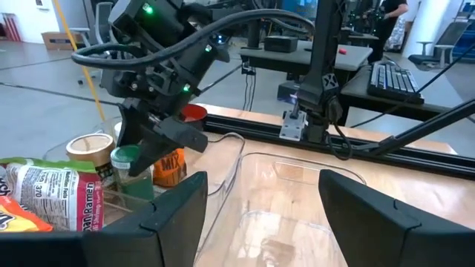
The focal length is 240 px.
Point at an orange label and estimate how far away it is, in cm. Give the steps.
Pixel: (171, 166)
Edges: (154, 167), (185, 167)
Size in pixels = 185 - 154 = 31 px
True size ≈ 5.5 cm
Distance = focal length × true size / size in pixels = 240 × 5.5 / 31 = 42.6 cm
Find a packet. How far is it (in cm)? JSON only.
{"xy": [56, 188], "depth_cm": 24.8}
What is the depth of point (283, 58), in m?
0.926
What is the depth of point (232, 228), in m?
0.365
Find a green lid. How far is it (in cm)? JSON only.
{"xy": [124, 154], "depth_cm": 32.4}
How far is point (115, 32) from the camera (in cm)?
26.6
